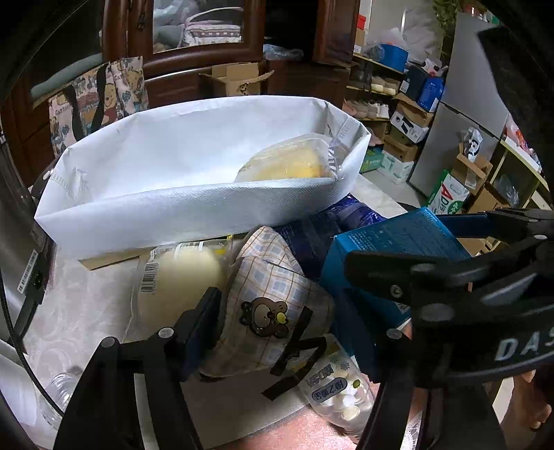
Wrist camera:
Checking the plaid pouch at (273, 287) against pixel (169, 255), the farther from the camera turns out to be pixel (169, 255).
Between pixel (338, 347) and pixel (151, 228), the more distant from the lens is pixel (151, 228).
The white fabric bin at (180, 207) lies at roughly 5 inches from the camera.
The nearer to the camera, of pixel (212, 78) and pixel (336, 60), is pixel (212, 78).
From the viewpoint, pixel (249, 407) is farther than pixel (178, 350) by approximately 2 inches.
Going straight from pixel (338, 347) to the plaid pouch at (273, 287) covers 2 inches.
